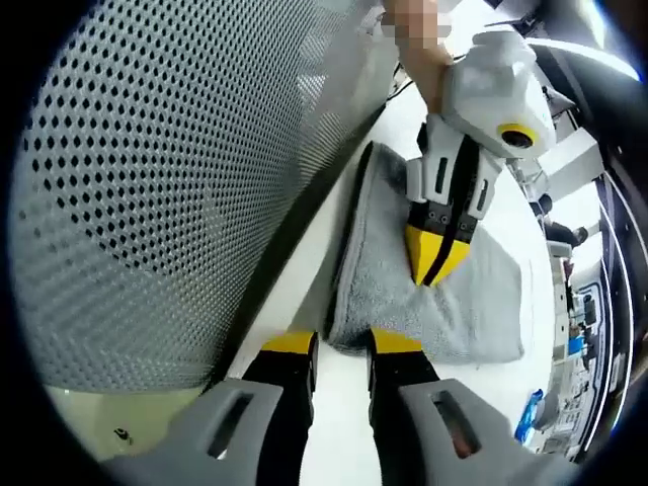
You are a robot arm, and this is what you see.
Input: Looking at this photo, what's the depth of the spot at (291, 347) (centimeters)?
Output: The depth is 8.5 cm.
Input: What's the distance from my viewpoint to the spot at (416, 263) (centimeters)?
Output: I'd estimate 13.6 cm.
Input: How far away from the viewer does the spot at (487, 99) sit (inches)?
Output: Approximately 3.3 in.
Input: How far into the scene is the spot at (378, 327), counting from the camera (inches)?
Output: Maybe 4.3 in.
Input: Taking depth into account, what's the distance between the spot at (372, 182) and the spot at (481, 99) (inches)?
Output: 3.8 in or so.
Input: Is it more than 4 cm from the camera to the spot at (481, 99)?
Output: yes
